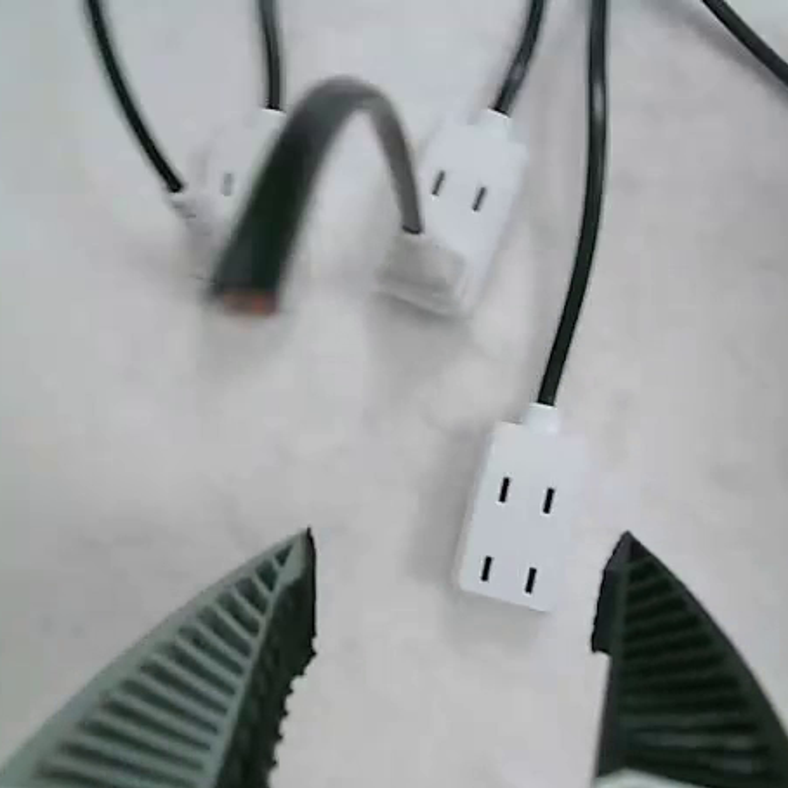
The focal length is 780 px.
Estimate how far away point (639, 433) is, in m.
0.218
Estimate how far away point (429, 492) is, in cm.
23.3
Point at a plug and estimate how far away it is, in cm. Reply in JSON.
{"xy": [472, 165], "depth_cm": 22.3}
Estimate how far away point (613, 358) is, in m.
0.219
